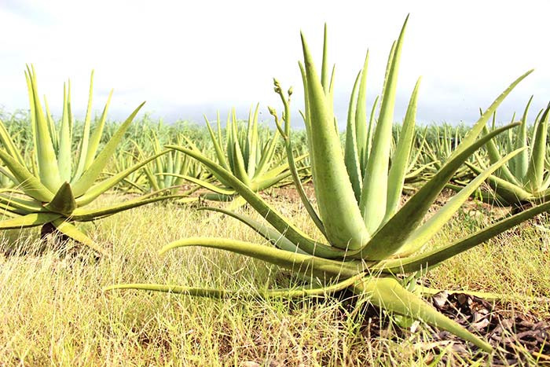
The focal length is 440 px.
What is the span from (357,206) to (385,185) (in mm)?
172

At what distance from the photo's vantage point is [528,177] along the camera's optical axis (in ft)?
10.5

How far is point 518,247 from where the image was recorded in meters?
2.71

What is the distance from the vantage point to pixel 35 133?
8.96 feet

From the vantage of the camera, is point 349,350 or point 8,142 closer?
point 349,350

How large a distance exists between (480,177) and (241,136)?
11.9ft

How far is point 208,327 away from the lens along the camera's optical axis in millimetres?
1764

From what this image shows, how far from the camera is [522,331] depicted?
5.50 ft

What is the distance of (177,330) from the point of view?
1736 millimetres

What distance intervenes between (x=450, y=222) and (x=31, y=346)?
3014 millimetres

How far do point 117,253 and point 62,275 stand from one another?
1.32 feet

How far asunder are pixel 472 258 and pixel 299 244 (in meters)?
1.20

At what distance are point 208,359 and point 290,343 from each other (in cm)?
30

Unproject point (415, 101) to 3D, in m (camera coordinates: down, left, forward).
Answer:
(-0.31, -0.53, 1.66)

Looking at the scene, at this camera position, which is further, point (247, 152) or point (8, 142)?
point (247, 152)

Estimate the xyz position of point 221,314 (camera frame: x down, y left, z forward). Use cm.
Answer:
(52, 21, 175)

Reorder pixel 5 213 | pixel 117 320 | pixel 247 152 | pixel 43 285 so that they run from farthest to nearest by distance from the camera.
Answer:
pixel 247 152 → pixel 5 213 → pixel 43 285 → pixel 117 320

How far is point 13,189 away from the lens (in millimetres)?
2516

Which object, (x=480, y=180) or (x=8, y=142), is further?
(x=8, y=142)

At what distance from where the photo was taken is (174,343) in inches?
64.2

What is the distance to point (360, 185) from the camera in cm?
177

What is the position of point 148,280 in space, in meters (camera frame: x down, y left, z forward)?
(0.50, 0.64, 2.25)

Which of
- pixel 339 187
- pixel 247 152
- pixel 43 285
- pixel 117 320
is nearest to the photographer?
pixel 339 187
